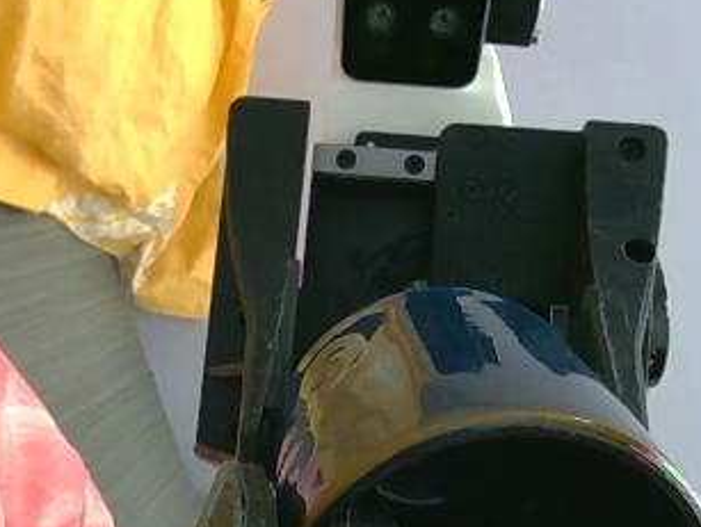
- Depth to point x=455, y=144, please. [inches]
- 10.2 inches
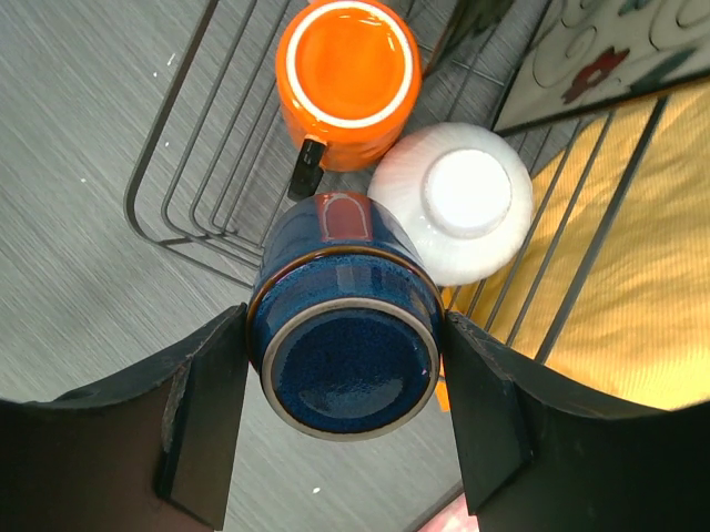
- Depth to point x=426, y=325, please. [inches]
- 4.7 inches
